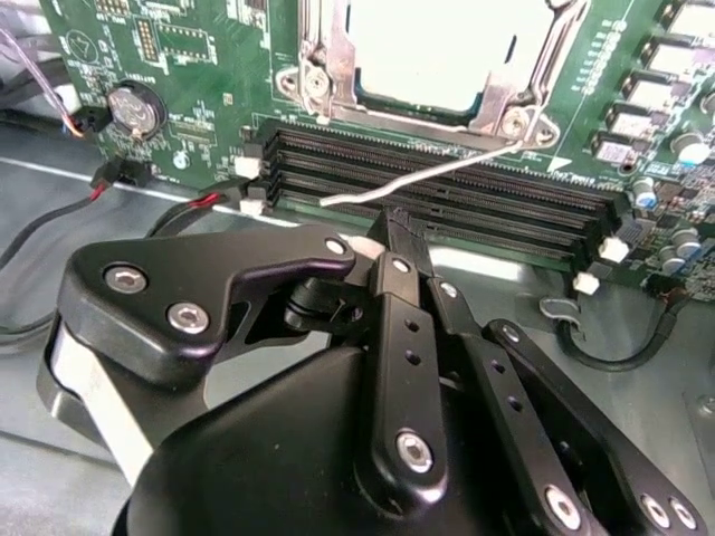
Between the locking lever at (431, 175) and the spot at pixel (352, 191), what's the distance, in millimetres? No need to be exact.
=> about 35 mm
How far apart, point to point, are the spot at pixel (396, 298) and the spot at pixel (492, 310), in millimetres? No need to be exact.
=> about 100 mm
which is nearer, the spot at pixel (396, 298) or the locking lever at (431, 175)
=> the spot at pixel (396, 298)
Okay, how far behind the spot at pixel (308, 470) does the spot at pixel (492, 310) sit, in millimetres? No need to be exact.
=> about 129 mm
